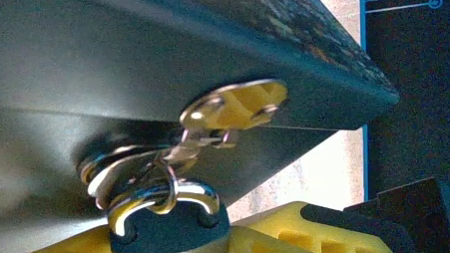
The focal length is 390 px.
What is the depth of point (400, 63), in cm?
61.4
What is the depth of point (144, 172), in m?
0.072
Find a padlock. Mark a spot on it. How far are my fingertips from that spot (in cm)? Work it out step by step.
Where the fingertips would meet: pixel (173, 248), depth ~ 9.3 cm
Padlock: pixel (179, 245), depth ~ 7.8 cm
Forward = object depth - fingertip depth = 7.8 - 9.3 = -1.5 cm
Right of the fingertips ~ 0.1 cm
Down from the fingertips ~ -0.6 cm
Distance = sqrt(forward**2 + right**2 + down**2) = sqrt((-1.5)**2 + 0.1**2 + (-0.6)**2) = 1.6 cm
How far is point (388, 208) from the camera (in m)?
0.147
